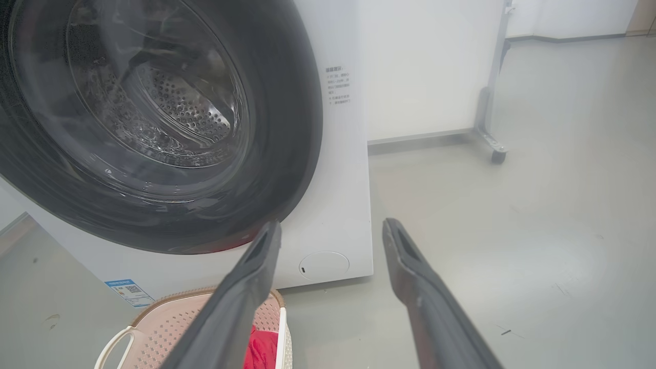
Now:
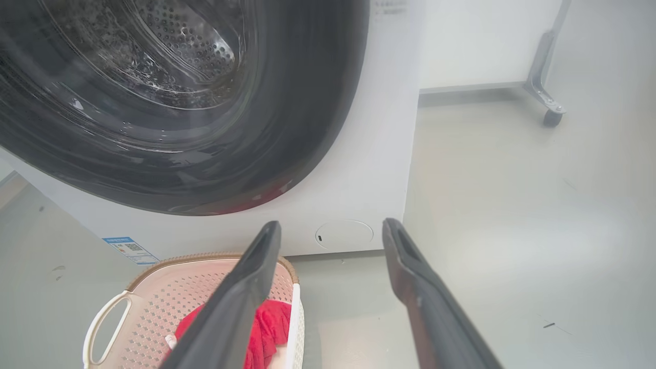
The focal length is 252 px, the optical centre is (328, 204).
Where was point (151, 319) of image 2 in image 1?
[151, 353]
